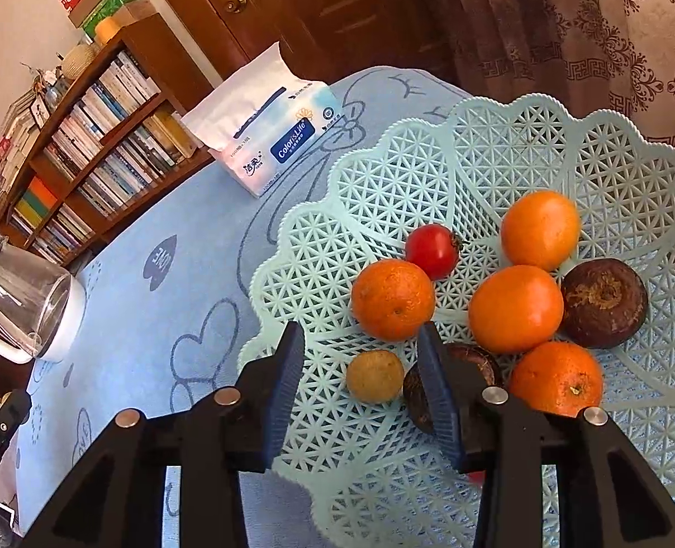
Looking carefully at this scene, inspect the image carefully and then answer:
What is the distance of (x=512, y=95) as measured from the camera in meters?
0.674

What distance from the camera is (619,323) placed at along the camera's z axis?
100 mm

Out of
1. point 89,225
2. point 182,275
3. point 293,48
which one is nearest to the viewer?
point 182,275

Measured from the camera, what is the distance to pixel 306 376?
0.150 metres

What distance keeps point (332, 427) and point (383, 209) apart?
12.0 cm

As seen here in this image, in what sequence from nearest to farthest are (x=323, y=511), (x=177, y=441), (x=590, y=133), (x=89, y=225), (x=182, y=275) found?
(x=177, y=441)
(x=323, y=511)
(x=590, y=133)
(x=182, y=275)
(x=89, y=225)

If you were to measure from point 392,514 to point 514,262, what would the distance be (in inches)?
4.60

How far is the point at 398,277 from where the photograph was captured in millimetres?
151

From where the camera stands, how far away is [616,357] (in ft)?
0.355

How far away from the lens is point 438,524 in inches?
3.58

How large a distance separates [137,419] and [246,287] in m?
0.185

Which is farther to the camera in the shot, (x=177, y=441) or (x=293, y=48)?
(x=293, y=48)

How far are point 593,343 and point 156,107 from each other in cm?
120.3

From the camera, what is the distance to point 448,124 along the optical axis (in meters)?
0.173

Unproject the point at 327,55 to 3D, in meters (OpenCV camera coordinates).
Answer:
(-0.045, -0.733, 0.989)

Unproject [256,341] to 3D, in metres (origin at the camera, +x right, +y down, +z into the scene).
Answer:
(-0.037, 0.031, 0.151)

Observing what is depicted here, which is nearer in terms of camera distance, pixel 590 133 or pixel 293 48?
pixel 590 133

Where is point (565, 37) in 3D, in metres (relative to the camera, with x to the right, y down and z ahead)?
(0.481, -0.495, 0.477)

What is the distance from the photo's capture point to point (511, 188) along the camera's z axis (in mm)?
169

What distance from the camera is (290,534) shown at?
139 mm

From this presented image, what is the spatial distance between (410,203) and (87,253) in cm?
205.1

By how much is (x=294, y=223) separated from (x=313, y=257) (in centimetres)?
2.1

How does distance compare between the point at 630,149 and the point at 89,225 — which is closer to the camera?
the point at 630,149
